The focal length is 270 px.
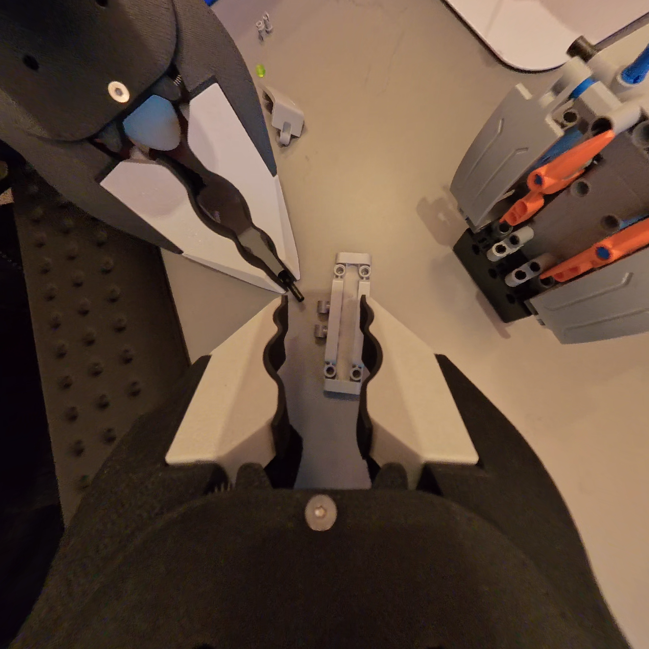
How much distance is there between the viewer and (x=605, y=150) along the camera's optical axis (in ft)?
0.290

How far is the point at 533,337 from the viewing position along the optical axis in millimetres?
159

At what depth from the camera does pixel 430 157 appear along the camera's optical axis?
185 mm

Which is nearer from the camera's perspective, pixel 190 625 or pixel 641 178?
pixel 190 625

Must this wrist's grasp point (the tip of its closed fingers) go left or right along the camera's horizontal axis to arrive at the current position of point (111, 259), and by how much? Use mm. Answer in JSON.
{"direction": "left", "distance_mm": 147}

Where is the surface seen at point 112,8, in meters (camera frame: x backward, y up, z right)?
(-0.088, 0.102, -0.069)

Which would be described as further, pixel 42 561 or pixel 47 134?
pixel 42 561

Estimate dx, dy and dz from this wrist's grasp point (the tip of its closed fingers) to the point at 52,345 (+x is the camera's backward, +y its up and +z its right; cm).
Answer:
(-3.1, -2.9, -18.4)

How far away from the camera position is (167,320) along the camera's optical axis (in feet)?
0.613

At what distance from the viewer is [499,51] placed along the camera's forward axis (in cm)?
18.5

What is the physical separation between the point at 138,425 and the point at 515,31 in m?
0.309

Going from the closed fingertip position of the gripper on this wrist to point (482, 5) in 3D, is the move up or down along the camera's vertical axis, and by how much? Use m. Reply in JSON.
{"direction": "up", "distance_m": 0.210}

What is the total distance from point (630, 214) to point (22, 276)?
1.157 ft

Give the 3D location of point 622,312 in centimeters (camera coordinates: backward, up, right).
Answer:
(-9.0, 0.4, 9.9)

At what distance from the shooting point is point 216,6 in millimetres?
235

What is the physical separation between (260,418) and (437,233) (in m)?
0.162

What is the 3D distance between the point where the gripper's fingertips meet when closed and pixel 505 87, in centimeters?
19.3

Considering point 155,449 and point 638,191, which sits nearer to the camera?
point 155,449

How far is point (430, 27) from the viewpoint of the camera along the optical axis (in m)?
0.200

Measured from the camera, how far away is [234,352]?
3.65 inches

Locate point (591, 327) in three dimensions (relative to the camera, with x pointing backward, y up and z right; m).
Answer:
(-0.102, -0.001, 0.100)

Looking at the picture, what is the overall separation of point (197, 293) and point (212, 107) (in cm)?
11.7

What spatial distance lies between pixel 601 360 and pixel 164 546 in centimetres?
21.0

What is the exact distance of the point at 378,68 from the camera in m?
0.202

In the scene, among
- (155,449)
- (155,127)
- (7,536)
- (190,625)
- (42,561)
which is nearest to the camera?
(190,625)

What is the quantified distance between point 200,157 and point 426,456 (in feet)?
0.467

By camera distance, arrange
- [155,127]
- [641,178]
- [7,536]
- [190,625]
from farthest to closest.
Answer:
[7,536]
[155,127]
[641,178]
[190,625]
